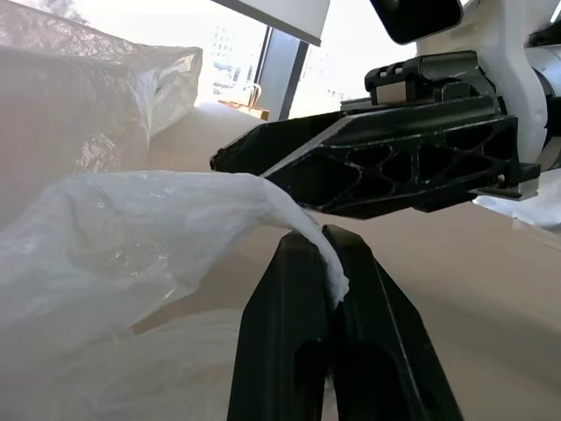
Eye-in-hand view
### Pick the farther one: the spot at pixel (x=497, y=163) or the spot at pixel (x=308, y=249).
the spot at pixel (x=497, y=163)

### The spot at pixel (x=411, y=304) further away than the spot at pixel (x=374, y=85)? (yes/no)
no

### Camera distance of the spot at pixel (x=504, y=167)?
10.2 centimetres

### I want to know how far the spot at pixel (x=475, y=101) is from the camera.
9.7 centimetres

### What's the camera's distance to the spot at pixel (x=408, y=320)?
6.3 centimetres

